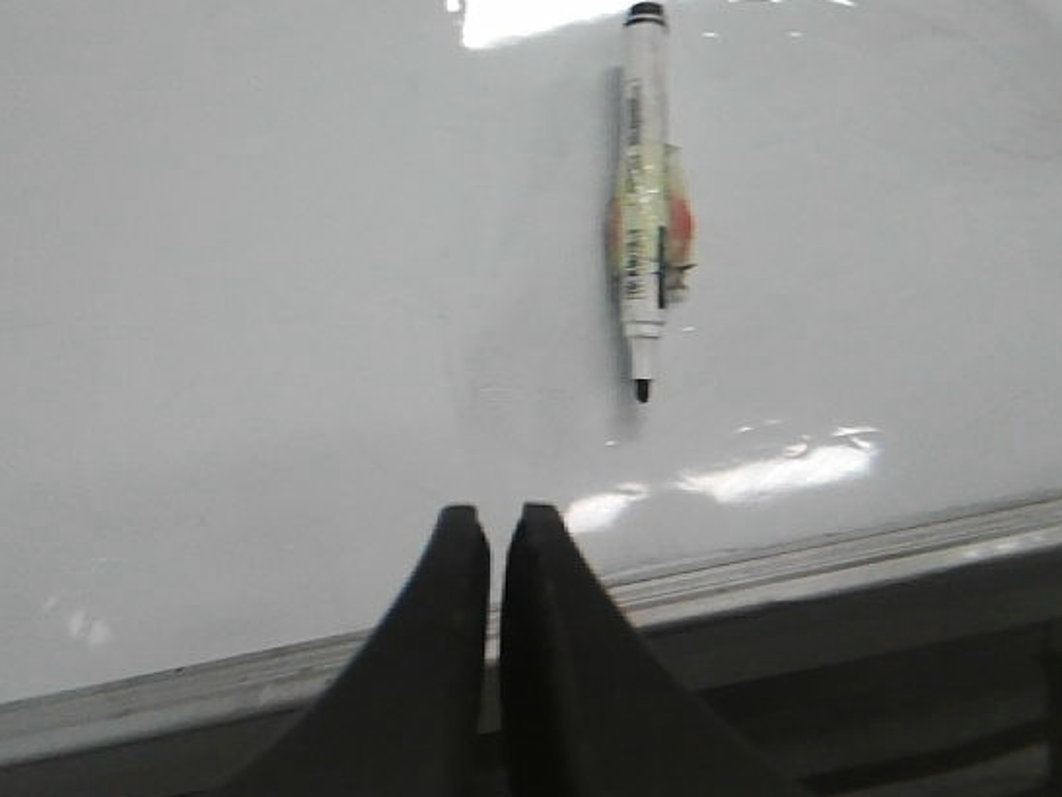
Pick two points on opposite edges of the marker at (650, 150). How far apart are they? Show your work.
Physical size: about 13.5 cm
Edge pixels: (650, 2), (650, 391)
Apparent size = 391 - 2 = 389 px
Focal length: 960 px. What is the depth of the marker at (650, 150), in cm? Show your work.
Distance = focal length * physical size / apparent size = 960 * 13.5 / 389 = 33.3 cm
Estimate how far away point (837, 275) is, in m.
0.339
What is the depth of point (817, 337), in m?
0.335
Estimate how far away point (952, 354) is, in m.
0.333
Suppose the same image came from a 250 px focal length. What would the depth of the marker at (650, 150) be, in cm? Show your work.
Distance = focal length * physical size / apparent size = 250 * 13.5 / 389 = 8.7 cm
